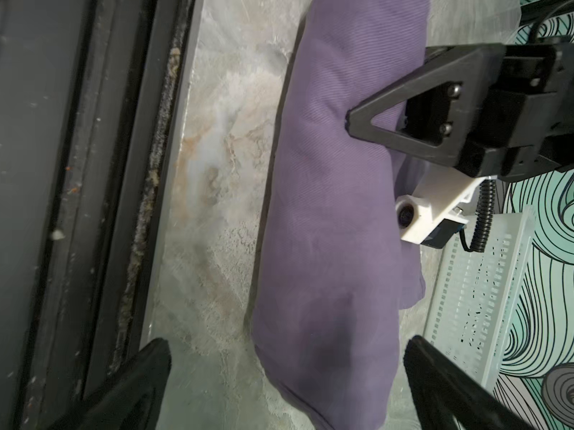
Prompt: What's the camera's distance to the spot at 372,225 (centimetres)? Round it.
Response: 15 cm.

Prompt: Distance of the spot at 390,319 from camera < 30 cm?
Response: Yes.

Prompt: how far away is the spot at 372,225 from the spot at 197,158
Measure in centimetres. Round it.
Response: 11 cm.

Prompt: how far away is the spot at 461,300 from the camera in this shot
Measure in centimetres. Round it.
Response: 44 cm.

